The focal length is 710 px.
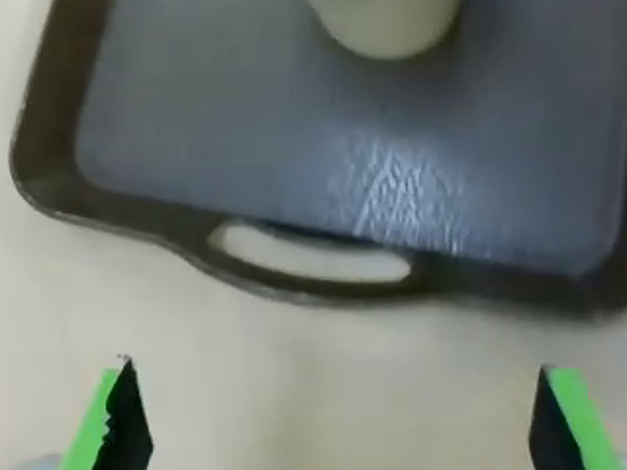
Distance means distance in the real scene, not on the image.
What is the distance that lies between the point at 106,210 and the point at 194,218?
0.040 metres

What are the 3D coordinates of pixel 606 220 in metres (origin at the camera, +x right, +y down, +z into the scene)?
(0.122, -0.005, 0.279)

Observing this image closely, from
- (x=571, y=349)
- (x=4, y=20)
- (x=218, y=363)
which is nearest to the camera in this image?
(x=571, y=349)

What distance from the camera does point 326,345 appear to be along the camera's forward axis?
296 mm

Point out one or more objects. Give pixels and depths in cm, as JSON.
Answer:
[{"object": "dark tray", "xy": [363, 155], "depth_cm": 30.0}]

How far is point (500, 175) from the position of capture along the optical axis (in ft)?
0.949

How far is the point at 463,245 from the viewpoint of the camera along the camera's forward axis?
0.945 feet

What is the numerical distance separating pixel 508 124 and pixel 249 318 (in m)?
0.138

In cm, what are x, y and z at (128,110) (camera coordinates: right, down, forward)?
(-8.8, -5.8, 32.4)

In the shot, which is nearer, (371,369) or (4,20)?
(371,369)

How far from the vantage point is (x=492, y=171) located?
0.290 m

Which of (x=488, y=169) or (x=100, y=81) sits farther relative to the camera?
(x=100, y=81)

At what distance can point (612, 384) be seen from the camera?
273 mm

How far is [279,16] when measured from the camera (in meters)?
0.316

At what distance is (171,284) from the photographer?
1.023 feet

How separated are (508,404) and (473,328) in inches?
1.39

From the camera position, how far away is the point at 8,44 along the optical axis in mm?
347
